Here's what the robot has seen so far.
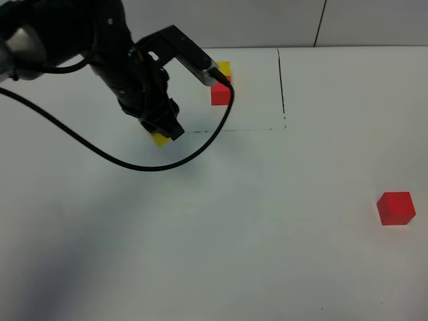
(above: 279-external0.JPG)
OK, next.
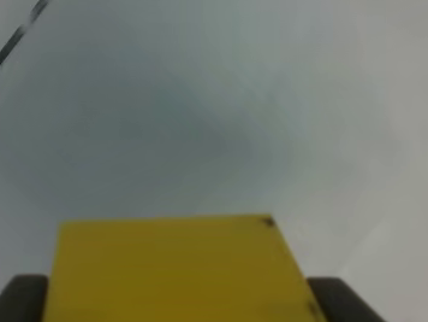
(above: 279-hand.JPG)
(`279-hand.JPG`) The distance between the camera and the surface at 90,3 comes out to 9.3 inches.
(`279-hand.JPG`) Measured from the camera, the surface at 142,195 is 9.7 inches away.
